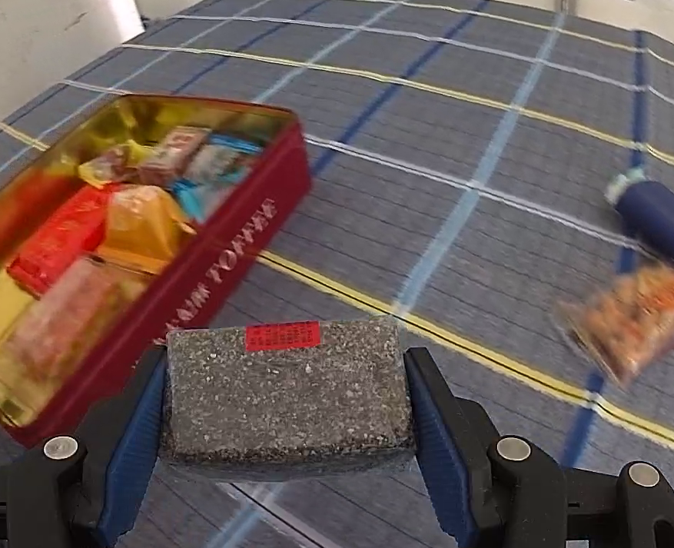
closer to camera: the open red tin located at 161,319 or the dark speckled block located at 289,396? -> dark speckled block
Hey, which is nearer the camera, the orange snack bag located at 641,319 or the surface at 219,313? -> orange snack bag located at 641,319
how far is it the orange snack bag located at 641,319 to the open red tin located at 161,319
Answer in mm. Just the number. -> 222
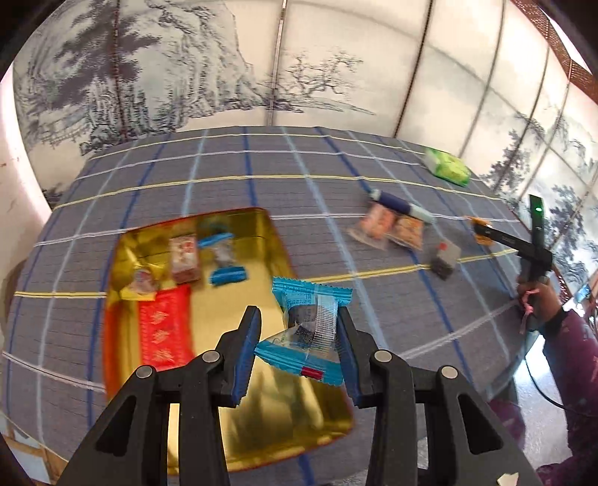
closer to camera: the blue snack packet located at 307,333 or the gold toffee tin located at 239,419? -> blue snack packet
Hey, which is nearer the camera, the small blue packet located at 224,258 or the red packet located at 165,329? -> red packet
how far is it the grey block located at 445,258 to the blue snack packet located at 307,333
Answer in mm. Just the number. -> 275
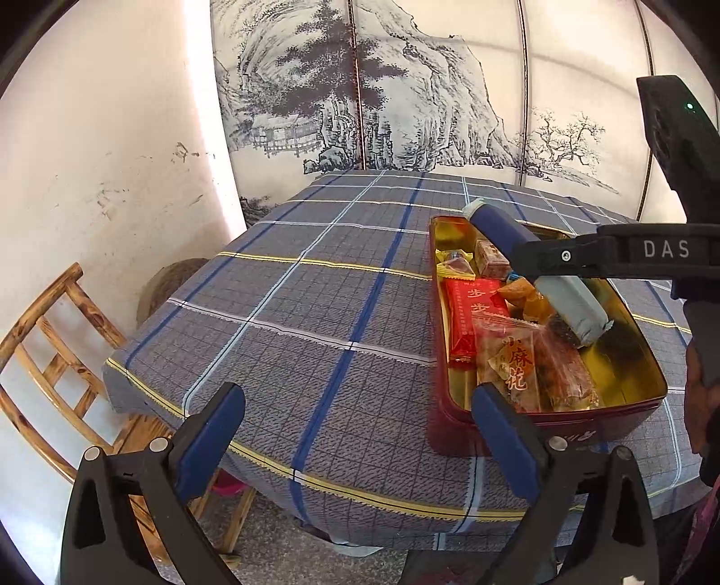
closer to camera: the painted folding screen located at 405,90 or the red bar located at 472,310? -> red bar
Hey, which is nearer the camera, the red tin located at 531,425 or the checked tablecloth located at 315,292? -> red tin
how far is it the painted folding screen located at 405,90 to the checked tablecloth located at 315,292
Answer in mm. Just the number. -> 705
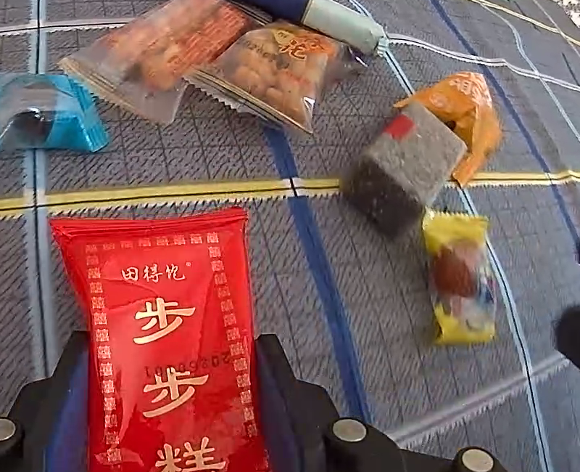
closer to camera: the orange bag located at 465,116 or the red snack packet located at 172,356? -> red snack packet
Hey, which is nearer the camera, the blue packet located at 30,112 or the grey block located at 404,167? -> blue packet
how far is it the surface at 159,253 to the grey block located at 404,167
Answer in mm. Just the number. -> 111
